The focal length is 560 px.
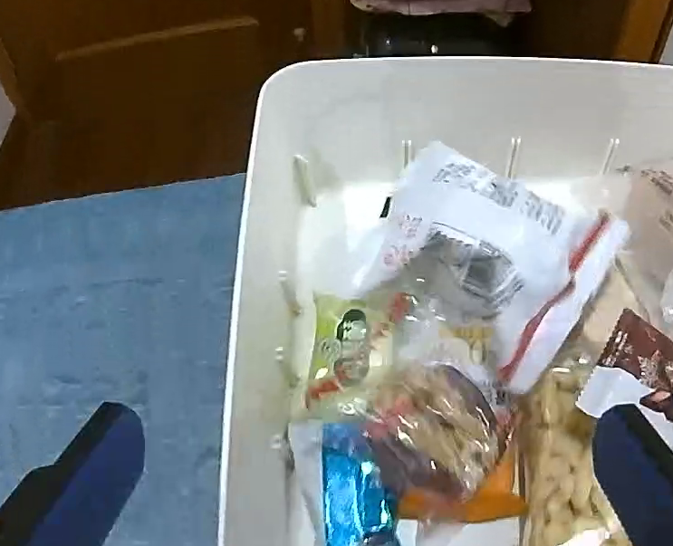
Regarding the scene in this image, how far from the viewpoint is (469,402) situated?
0.20 metres

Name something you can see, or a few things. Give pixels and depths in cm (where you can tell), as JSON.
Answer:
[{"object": "blue cloth", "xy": [41, 293], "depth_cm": 29.2}, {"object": "shiny blue packet", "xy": [362, 515], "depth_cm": 20.2}, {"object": "white bin", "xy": [267, 221]}]

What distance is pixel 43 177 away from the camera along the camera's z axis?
1.26 metres

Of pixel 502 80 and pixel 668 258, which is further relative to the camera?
pixel 502 80

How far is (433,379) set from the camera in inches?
7.76

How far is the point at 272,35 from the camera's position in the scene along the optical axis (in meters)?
1.23

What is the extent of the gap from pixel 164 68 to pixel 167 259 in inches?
45.55

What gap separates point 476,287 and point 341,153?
121 mm

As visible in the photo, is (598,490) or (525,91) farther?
(525,91)

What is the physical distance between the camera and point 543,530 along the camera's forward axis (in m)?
0.19

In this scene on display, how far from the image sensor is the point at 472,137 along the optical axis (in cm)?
27.8

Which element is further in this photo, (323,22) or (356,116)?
(323,22)

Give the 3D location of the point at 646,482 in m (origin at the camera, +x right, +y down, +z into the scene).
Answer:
(0.053, 0.037, 0.081)

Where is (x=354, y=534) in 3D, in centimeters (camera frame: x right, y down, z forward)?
(0.6, 10.1, 19.9)

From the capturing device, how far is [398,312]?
0.21 meters

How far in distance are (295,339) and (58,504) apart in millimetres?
184

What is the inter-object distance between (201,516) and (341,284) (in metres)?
0.13

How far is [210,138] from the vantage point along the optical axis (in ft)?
4.18
